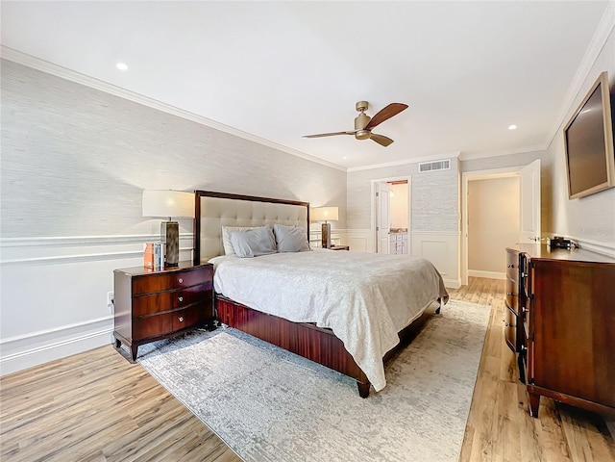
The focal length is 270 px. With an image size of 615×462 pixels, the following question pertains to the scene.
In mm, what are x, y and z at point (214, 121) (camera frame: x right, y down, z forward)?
(-1233, -1451, 3525)

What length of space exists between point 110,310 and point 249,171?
8.11ft

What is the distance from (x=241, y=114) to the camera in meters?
3.28

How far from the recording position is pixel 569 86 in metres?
2.56

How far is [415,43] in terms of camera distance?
1.99 metres

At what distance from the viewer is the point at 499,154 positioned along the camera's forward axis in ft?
16.0

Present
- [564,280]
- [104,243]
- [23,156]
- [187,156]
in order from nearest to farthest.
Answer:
[564,280] < [23,156] < [104,243] < [187,156]

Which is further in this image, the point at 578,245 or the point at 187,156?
the point at 187,156

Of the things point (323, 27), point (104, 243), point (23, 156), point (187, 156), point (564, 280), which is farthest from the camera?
point (187, 156)

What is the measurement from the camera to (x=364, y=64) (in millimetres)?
2246

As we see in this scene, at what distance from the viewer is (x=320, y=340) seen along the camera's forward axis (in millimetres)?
2062

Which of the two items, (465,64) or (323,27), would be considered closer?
(323,27)

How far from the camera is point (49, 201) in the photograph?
232 centimetres

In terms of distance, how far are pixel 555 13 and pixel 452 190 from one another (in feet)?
11.5

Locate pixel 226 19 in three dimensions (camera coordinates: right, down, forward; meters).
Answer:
(-0.54, -1.40, 1.76)

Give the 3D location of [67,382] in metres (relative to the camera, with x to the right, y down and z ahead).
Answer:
(-1.84, 1.16, 2.04)

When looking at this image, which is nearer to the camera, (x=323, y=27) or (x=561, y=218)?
(x=323, y=27)

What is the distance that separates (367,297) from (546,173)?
4570mm

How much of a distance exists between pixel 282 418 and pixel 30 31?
126 inches

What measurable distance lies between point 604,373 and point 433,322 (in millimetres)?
1858

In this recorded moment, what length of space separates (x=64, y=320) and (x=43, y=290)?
0.33 meters

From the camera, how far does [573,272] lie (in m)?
1.51

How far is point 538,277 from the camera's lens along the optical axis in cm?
160
